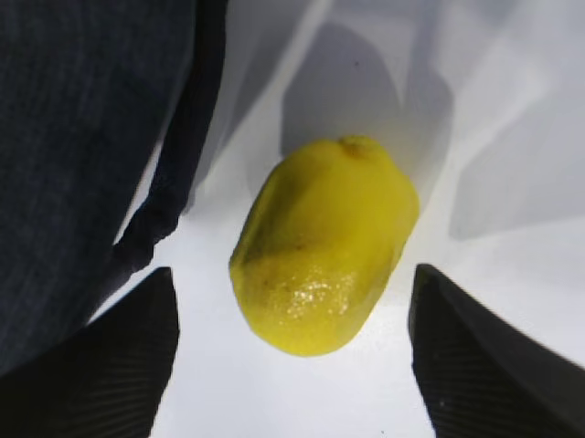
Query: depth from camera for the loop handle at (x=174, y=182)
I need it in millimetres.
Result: Roughly 171 mm.
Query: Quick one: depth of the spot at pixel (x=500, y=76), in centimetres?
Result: About 11.8 cm.
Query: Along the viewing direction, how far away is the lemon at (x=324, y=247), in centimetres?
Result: The depth is 11.0 cm.
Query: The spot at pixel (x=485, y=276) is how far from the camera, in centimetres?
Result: 13.6 cm from the camera.
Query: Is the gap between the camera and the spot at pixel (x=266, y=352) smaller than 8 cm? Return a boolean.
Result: false
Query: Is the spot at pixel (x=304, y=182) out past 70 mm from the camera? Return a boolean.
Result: true
